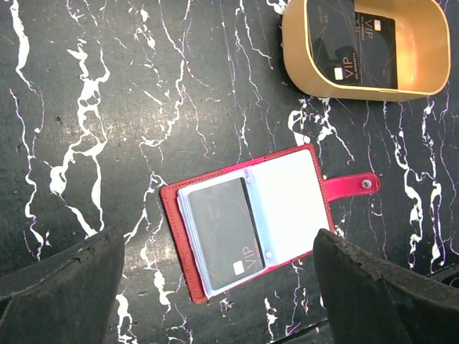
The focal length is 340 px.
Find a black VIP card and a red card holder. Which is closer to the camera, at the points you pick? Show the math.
Black VIP card: at (221, 211), depth ≈ 28.5 cm
Red card holder: at (359, 184), depth ≈ 33.6 cm
Depths: 28.5 < 33.6
Closer to the camera: black VIP card
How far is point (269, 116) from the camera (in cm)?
31.8
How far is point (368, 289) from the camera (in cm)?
9.2
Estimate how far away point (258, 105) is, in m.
0.313
